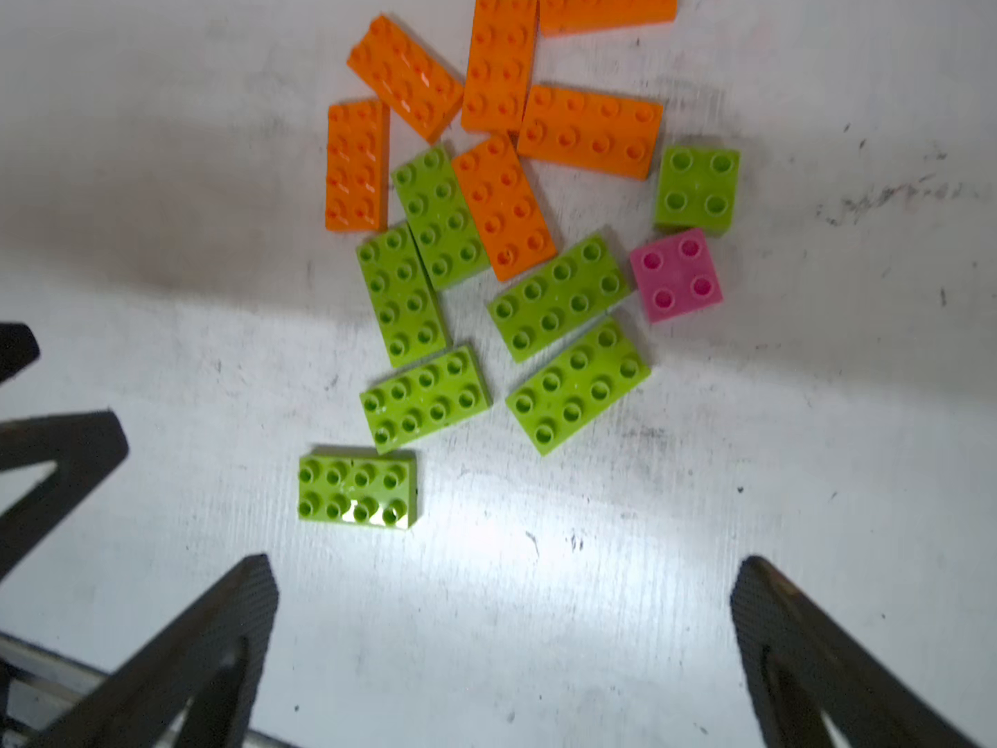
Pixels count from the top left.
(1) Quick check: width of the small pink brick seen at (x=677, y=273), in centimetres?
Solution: roughly 3.3 cm
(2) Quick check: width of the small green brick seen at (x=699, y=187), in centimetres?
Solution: roughly 3.3 cm
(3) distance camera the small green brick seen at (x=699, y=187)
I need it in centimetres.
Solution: Around 20.8 cm.
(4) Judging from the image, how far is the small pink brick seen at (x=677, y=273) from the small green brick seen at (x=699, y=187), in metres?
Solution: About 0.037 m apart.
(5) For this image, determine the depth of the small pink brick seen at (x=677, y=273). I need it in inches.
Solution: The depth is 8.2 in.
